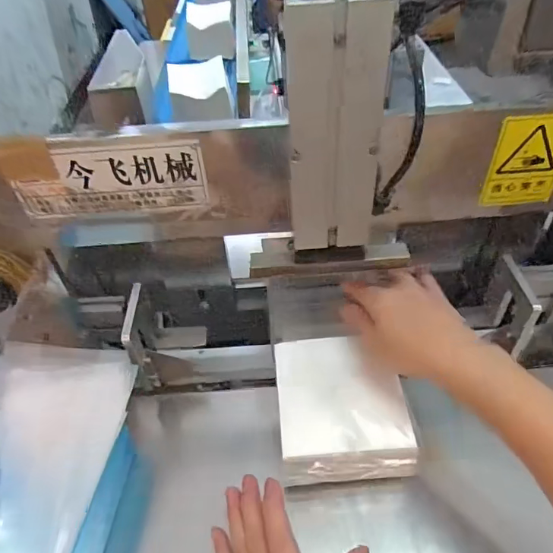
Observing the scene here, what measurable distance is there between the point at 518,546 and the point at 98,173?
1.819 ft

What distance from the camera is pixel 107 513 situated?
0.394 metres

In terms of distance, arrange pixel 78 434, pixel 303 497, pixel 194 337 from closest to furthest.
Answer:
1. pixel 78 434
2. pixel 303 497
3. pixel 194 337

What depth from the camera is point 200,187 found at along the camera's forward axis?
363 millimetres

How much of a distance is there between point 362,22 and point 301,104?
0.059m

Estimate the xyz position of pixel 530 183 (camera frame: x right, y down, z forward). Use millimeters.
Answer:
(209, -77, 375)

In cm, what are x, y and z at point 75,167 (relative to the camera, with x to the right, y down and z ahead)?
(-15.2, -8.2, 34.3)

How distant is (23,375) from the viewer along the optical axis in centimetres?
41.0

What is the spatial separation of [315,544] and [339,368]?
0.509 feet

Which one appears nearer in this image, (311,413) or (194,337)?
(311,413)

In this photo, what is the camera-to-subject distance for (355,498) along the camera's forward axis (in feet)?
1.415

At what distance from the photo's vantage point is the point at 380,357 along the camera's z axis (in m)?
0.394

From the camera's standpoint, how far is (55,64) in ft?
7.885

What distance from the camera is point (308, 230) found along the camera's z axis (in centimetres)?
36.8

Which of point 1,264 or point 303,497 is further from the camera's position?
point 303,497

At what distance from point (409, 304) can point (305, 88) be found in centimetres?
19.6

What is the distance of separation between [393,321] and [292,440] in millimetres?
133

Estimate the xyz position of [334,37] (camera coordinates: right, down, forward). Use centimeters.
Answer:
(3.4, -13.9, 26.4)

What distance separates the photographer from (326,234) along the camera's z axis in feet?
1.213

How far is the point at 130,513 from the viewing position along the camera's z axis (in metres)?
0.434

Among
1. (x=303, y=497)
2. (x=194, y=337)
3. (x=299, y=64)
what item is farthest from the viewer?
(x=194, y=337)

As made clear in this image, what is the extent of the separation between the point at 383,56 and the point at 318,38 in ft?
0.136

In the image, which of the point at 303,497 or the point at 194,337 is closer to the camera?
the point at 303,497
